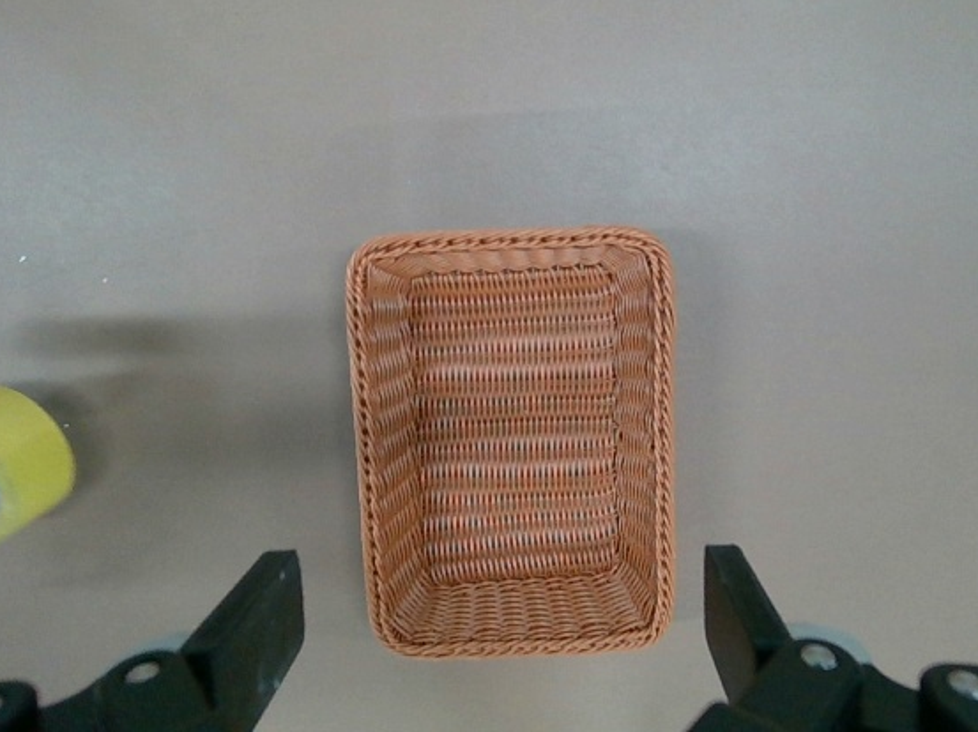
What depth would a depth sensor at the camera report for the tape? 491 mm
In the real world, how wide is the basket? 234 mm
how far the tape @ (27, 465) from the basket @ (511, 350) 365 mm
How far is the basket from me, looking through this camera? 569 mm
